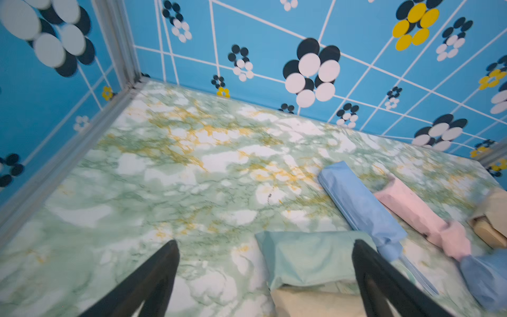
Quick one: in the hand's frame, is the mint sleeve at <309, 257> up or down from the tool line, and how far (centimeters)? 14.8 centimeters down
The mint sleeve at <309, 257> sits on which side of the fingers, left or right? right
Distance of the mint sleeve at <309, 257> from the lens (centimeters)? about 24.5 centimeters
